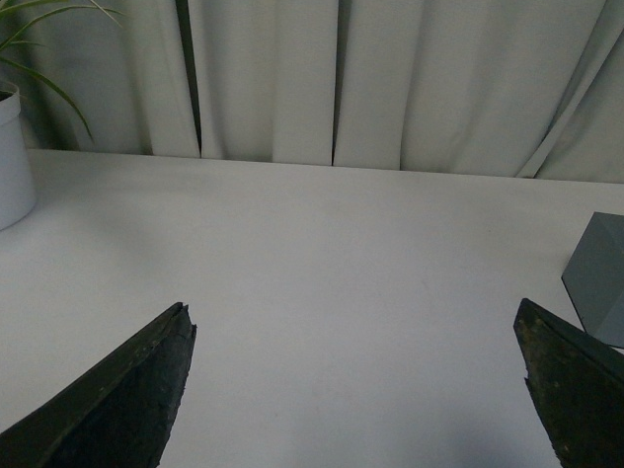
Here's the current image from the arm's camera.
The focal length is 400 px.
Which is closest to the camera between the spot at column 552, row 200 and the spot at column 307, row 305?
The spot at column 307, row 305.

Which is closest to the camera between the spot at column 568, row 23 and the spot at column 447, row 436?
The spot at column 447, row 436.

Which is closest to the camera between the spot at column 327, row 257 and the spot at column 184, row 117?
The spot at column 327, row 257.

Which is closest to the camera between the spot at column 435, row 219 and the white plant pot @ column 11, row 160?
The white plant pot @ column 11, row 160.

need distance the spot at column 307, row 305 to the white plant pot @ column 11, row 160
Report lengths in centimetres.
About 34.7 cm.

